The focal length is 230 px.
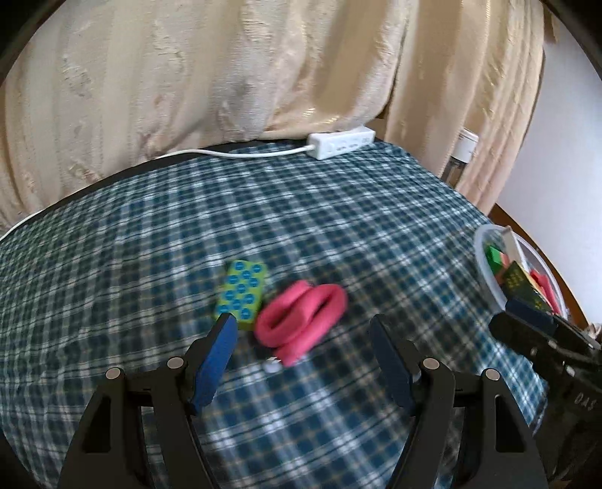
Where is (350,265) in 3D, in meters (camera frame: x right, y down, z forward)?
(0.049, 0.010, 0.232)

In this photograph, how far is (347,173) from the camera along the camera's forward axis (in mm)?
371

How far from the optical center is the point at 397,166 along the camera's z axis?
1.401 feet

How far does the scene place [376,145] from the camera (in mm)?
466

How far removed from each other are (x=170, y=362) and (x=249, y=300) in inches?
4.20

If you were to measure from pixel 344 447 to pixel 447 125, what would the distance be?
671mm

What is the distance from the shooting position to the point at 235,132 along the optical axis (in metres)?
0.367

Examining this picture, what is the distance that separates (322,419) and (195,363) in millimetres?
110

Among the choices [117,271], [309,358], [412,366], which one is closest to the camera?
[412,366]

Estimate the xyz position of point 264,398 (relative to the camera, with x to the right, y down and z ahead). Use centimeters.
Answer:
(-2.7, 10.1, 14.0)

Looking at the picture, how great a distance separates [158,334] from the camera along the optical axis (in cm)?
15.8

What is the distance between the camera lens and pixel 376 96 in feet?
1.090

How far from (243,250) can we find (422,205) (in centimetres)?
28.3

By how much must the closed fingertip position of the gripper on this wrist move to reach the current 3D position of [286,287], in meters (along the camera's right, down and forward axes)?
(-0.014, -0.006, 0.076)

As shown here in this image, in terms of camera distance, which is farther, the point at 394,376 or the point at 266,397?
the point at 266,397

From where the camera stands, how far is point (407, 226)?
287 millimetres

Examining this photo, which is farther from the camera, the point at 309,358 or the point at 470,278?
the point at 470,278

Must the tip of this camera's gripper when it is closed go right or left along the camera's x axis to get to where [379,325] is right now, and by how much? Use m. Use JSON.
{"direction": "right", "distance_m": 0.038}

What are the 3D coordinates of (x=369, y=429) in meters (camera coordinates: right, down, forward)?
(0.049, 0.126, 0.128)

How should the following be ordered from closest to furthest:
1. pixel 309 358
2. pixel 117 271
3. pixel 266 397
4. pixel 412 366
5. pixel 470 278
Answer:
pixel 412 366 < pixel 266 397 < pixel 309 358 < pixel 117 271 < pixel 470 278

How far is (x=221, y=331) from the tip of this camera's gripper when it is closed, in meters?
0.051

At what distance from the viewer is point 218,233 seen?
0.802 feet

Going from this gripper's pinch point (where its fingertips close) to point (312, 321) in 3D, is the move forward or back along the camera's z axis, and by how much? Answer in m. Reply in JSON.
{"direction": "forward", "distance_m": 0.037}

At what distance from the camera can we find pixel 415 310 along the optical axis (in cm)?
20.2

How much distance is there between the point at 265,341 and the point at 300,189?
0.740 feet

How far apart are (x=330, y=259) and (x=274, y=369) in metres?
0.124

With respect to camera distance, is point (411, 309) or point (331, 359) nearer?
point (331, 359)
